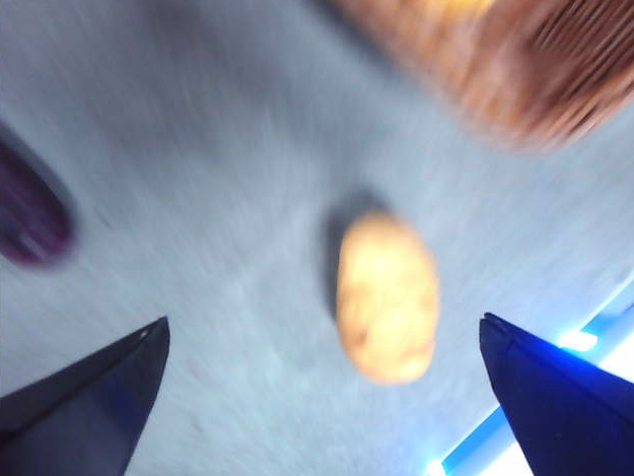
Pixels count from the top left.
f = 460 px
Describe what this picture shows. A blurry view from between two dark gripper fingers shows a tan, potato-like object on a grey surface, with a dark purple object at the left and part of a brown container at the top right.
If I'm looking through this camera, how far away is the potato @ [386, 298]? 23.7 centimeters
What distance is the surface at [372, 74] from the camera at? 29.8 centimeters
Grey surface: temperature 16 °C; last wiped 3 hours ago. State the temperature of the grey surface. 16 °C
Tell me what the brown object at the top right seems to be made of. It looks like it is made of a brown woven material, such as wicker, though the blur makes it hard to be certain.
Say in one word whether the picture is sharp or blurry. Blurry
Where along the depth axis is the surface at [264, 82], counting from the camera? 29.5 centimeters
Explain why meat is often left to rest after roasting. Resting lets the meat hold on to more of its juices when it is cut.
